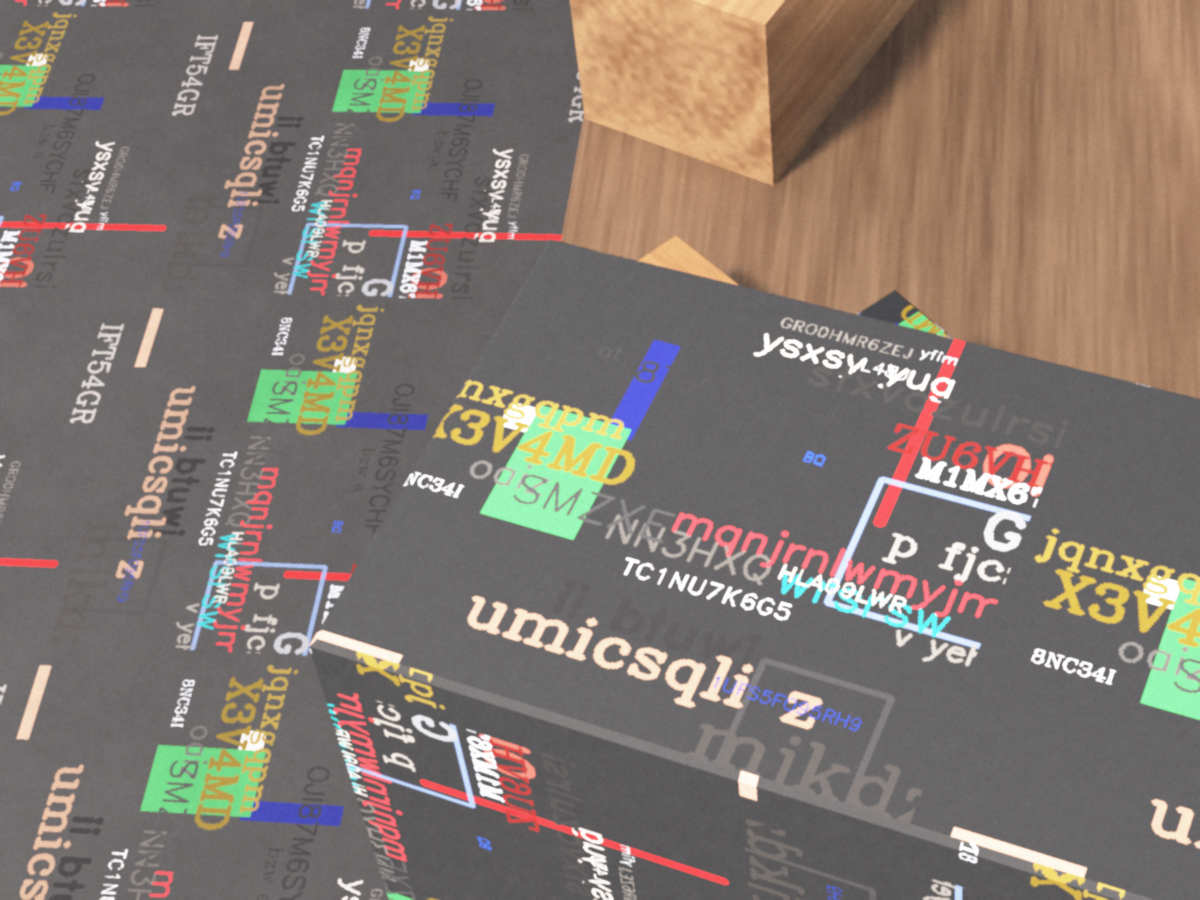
[request] Estimate the distance between the camera and the surface at 102,855. Answer in m.
[reply] 1.477 meters.
[request] Estimate the distance between the camera and the surface at 776,286. Answer in m.
[reply] 0.593 meters.
[request] Estimate the distance between the camera and the surface at 169,138. Answer in m.
[reply] 1.877 meters.
[request] Estimate the distance between the camera and the surface at 551,663. Answer in m.
[reply] 0.262 meters.
[request] Estimate the distance between the camera and the surface at 590,178. Answer in m.
[reply] 0.623 meters.
[request] Estimate the distance between the camera and the surface at 889,850. Answer in m.
[reply] 0.250 meters.
[request] How far back from the lens is the surface at 627,127? Answer in m.
[reply] 0.630 meters.
